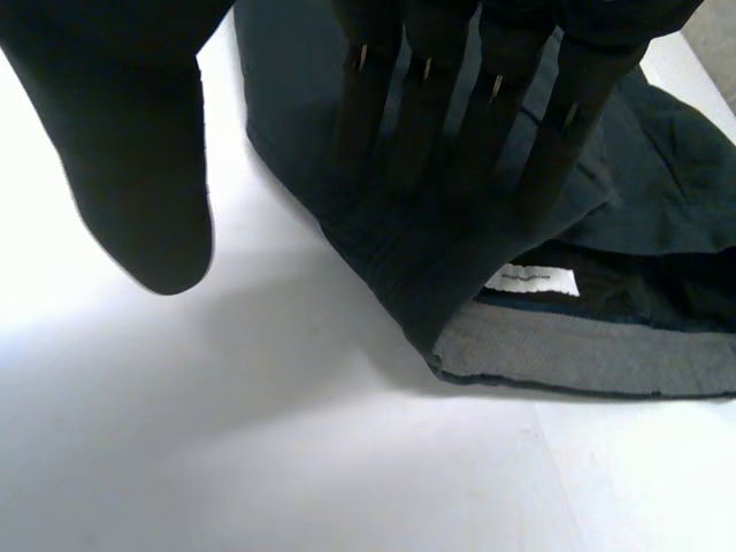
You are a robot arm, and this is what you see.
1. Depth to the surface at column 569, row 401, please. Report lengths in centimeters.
Roughly 24.4 cm from the viewpoint.
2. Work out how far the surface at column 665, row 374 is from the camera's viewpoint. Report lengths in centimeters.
Estimated at 26.5 cm.
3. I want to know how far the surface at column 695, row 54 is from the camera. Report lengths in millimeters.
The surface at column 695, row 54 sits about 617 mm away.
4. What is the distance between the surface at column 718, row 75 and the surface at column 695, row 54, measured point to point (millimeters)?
Around 45 mm.
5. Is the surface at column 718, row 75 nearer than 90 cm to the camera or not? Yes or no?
Yes.
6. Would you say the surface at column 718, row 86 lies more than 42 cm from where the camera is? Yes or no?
Yes.
